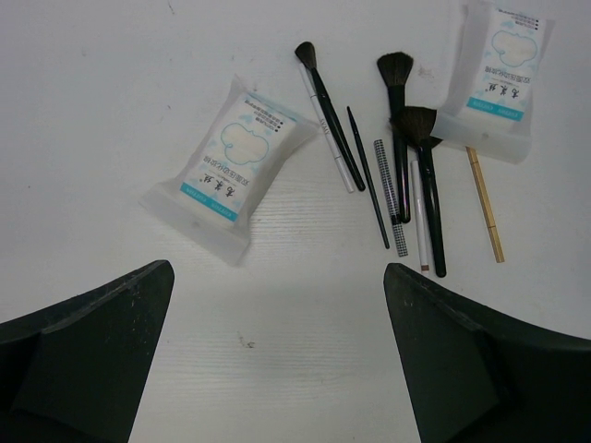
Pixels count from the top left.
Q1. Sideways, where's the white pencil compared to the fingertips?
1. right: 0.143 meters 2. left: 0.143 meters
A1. 1. right: 0.143 meters

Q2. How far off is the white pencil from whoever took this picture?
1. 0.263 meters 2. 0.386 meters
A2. 2. 0.386 meters

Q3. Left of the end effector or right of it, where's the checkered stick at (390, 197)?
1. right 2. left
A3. 1. right

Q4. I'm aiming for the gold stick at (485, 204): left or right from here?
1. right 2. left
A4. 1. right

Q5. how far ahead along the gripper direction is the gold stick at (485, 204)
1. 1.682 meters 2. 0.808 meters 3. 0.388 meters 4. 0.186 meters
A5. 4. 0.186 meters

